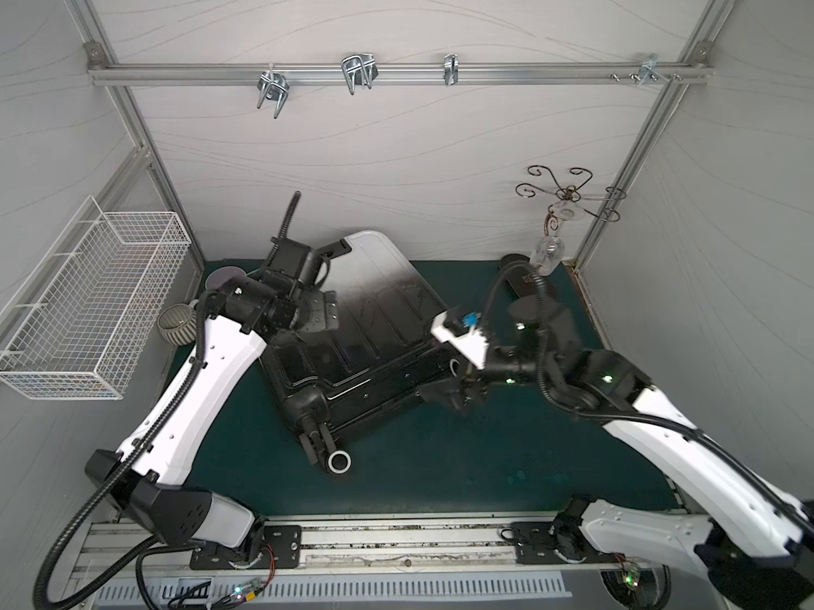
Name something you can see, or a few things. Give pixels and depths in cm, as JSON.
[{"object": "black metal jewelry stand", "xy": [520, 275], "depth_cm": 118.5}, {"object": "aluminium base rail", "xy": [323, 543], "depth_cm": 76.7}, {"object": "white wire basket", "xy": [98, 301], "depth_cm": 73.2}]
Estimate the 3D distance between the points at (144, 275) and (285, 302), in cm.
33.1
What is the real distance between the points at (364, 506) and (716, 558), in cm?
55.2
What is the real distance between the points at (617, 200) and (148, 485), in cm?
120.2
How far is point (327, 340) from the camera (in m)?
0.782
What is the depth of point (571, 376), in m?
0.486
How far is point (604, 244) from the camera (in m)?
1.186
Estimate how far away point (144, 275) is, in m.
0.666
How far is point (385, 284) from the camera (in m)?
0.883
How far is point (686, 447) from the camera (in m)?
0.427
